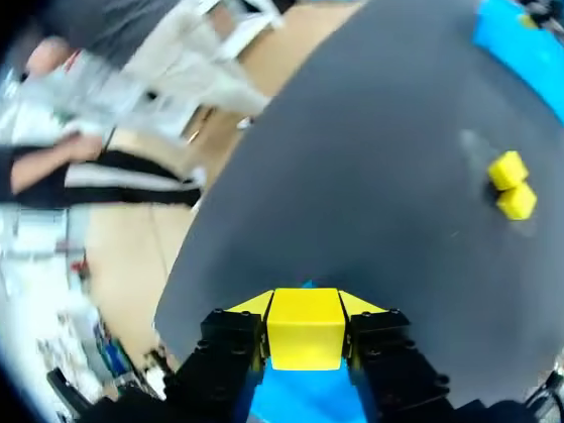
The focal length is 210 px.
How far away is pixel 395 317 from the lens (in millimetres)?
74

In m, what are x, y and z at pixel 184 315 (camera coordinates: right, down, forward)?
(-0.172, 0.174, 0.305)

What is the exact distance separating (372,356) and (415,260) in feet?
0.530

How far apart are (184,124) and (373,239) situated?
136.2 centimetres

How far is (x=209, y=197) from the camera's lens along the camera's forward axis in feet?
0.935

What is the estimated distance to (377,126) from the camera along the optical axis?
0.204 meters

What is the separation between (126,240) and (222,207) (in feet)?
6.400

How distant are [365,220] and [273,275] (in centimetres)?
12.1

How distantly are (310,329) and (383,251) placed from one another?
0.477ft

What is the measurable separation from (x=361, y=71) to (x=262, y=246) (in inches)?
9.92

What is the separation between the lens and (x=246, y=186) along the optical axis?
10.30 inches

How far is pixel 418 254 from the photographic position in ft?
0.594

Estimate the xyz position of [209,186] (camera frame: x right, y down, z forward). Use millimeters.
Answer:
(-431, -148, 1200)

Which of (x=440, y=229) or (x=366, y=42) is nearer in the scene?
(x=440, y=229)

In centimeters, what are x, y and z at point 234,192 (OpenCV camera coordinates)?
(-6.1, -2.4, 26.8)

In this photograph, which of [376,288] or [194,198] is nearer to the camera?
[376,288]

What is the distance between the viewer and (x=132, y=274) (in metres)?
1.576

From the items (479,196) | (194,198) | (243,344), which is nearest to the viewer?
(243,344)

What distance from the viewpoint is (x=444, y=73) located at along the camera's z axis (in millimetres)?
168

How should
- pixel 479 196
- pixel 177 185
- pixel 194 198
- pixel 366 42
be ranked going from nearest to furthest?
pixel 479 196
pixel 366 42
pixel 177 185
pixel 194 198

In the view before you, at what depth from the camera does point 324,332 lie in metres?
0.082

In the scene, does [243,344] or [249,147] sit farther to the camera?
[249,147]

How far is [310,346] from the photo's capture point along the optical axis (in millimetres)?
85
